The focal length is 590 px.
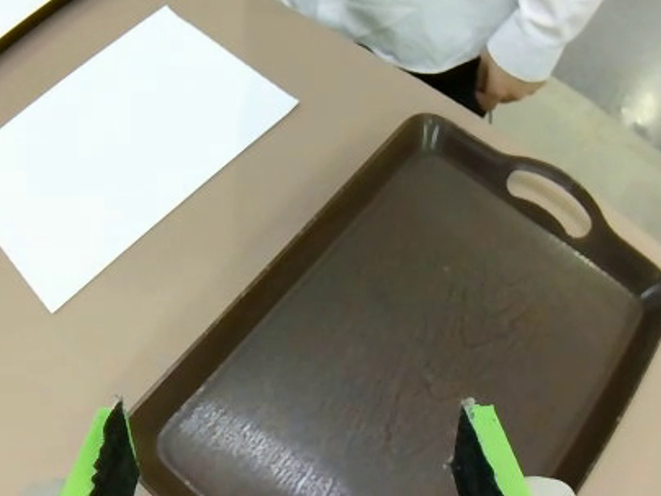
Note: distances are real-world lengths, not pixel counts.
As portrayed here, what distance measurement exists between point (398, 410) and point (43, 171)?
384 mm

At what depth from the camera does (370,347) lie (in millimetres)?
445

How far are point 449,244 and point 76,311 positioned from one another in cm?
31.3

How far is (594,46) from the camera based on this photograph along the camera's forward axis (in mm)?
1884

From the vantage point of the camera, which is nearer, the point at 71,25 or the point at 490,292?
the point at 490,292

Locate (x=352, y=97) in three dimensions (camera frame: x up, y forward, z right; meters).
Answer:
(0.144, 0.557, 0.022)

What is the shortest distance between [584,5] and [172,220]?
46.3 cm

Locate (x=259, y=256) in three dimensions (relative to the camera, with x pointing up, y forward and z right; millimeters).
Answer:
(-7, 481, -58)

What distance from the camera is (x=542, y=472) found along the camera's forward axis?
1.331ft

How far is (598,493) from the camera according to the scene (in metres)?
0.405

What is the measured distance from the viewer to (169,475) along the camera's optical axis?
15.52 inches

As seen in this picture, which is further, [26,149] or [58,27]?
[58,27]

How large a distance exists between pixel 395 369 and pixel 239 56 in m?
0.347

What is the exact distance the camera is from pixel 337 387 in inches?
16.96

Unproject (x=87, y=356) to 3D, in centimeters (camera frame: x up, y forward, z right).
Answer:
(-8.7, 43.7, -19.2)

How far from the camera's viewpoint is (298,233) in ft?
1.613

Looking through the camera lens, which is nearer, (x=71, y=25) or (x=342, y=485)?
(x=342, y=485)

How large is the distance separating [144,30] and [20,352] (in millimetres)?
365

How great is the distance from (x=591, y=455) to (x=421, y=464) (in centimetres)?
12.9

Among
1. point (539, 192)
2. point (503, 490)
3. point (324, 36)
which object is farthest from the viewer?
point (324, 36)

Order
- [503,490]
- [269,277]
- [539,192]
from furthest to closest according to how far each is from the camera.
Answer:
[539,192], [269,277], [503,490]

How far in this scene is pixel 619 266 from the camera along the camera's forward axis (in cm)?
47.3

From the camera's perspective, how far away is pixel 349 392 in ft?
1.409
